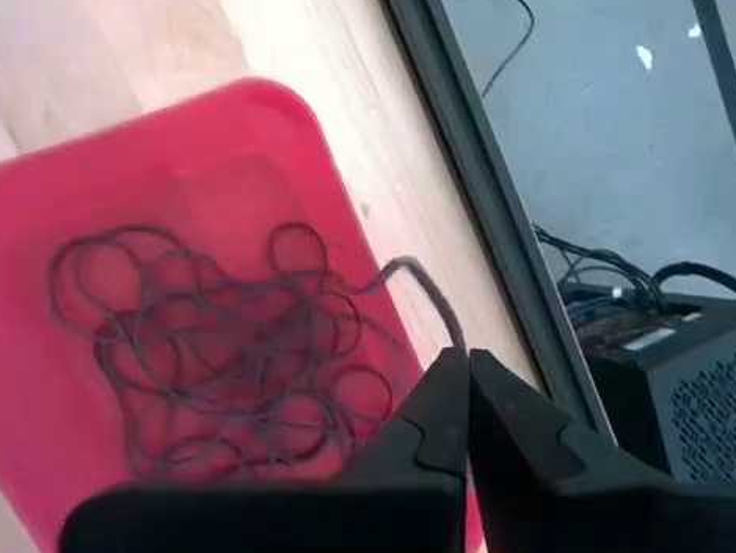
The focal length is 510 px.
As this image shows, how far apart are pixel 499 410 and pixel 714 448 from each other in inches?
29.64

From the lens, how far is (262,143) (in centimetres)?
21.0

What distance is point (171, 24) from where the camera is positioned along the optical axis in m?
0.22

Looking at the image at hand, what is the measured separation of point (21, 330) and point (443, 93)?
0.20 meters

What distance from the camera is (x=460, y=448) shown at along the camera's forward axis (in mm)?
63

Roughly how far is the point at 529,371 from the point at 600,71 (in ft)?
3.87

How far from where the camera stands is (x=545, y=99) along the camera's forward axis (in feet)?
3.80

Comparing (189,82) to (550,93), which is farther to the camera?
(550,93)

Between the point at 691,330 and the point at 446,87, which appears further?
the point at 691,330

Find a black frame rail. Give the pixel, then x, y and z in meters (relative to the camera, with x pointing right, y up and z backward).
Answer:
(482, 198), at (0.054, 0.036, -0.234)

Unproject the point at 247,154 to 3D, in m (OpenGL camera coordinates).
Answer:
(-0.050, 0.051, -0.219)

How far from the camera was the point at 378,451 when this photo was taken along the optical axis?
0.06 metres

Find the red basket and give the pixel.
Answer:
(10, 198)

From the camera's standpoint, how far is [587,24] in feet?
3.85

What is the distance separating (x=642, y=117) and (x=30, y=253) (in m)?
1.36

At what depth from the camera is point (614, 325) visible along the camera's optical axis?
750mm

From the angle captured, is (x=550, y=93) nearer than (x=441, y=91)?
No

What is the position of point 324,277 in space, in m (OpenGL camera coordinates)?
(-0.019, 0.000, -0.232)

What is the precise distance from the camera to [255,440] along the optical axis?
0.762 ft
